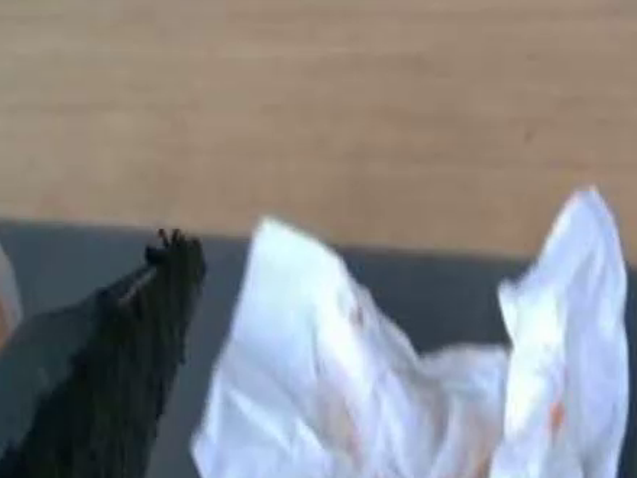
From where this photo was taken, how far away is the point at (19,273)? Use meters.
about 0.232 m
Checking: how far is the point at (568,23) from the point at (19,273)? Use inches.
about 8.0 in
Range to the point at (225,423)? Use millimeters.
about 170 mm
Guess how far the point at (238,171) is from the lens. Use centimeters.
about 24.5 cm
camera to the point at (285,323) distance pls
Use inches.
about 7.1 in
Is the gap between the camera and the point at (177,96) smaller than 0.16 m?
no
